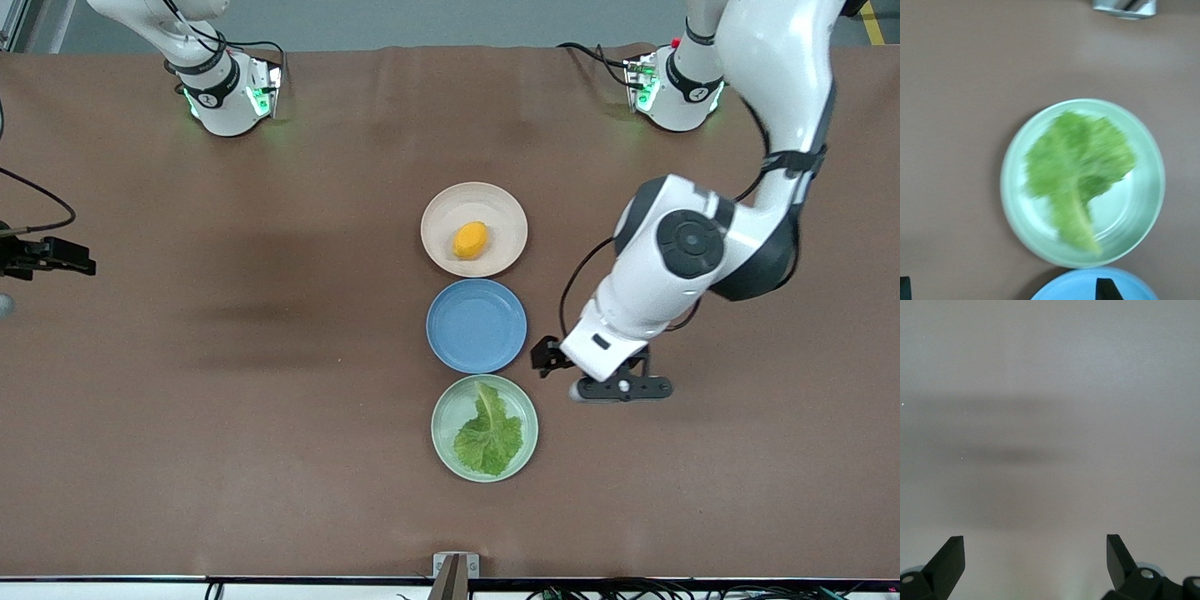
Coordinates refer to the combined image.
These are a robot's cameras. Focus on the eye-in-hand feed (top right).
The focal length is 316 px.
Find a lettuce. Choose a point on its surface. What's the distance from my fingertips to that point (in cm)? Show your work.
Where the fingertips would meet: at (1003, 295), depth ≈ 16.4 cm
Lettuce: at (1078, 169), depth ≈ 36.9 cm
Forward = object depth - fingertip depth = 36.9 - 16.4 = 20.5 cm
Right of the fingertips ≈ 7.5 cm
Down from the fingertips ≈ -7.1 cm
Distance = √(forward² + right² + down²) = √(20.5² + 7.5² + (-7.1)²) = 23.0 cm
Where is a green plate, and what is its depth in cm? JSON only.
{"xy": [1138, 202], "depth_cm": 39.9}
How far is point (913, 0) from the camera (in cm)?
36.4
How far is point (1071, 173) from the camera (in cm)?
36.9
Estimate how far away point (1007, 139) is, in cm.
38.1
